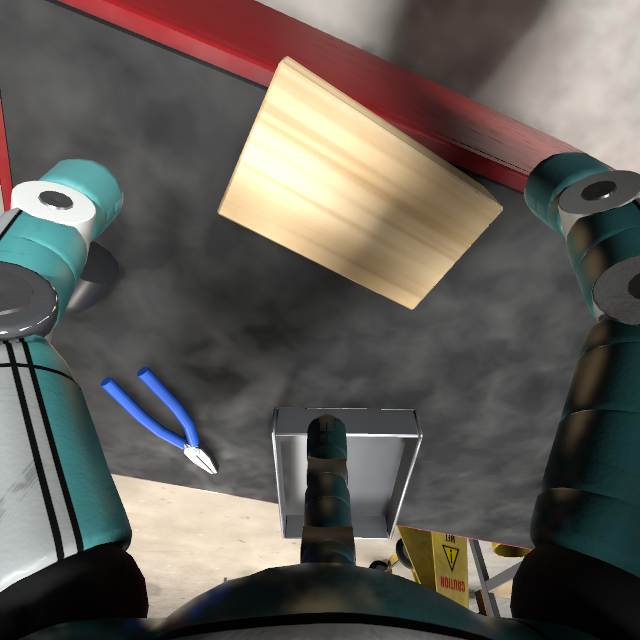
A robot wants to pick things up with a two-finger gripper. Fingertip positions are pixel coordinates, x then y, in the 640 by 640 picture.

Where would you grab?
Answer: [[149, 435], [207, 413]]

